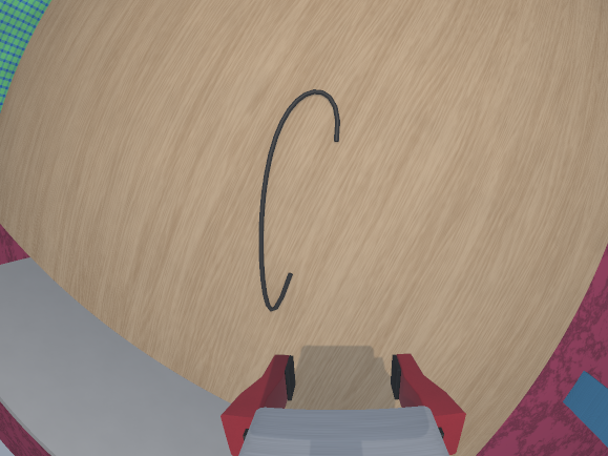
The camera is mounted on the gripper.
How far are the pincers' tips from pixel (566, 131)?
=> About 0.418 meters.
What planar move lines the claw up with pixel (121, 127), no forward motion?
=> 0.310 meters to the left, 0.222 meters up.
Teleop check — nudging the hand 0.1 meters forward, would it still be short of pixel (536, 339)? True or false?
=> True.
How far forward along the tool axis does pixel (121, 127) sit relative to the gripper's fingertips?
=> About 0.184 meters.
